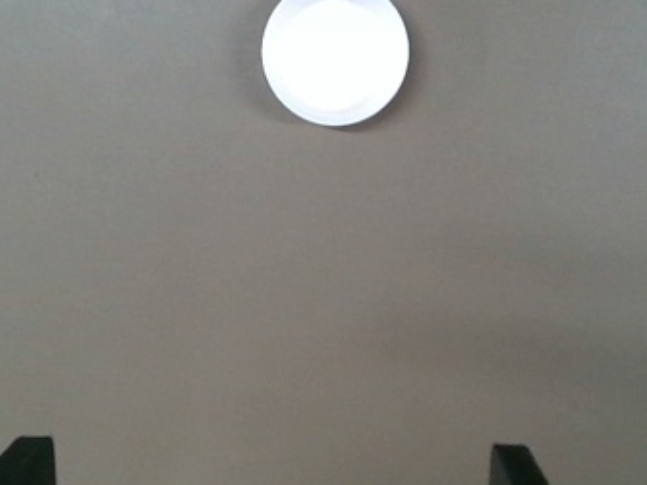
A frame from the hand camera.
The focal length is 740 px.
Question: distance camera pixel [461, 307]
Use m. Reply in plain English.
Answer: Seen from the camera, pixel [461, 307] lies at a depth of 0.681 m.

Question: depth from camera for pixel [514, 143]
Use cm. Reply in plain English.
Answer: The estimated depth of pixel [514, 143] from the camera is 65.1 cm.

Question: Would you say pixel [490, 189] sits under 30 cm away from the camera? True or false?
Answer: false

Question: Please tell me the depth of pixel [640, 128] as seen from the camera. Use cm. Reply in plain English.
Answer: From the viewpoint of this photo, pixel [640, 128] is 64.5 cm away.

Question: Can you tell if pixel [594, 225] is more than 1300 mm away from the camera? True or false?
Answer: false

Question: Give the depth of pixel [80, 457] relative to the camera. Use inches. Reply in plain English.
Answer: Pixel [80, 457] appears at a camera distance of 28.3 in.

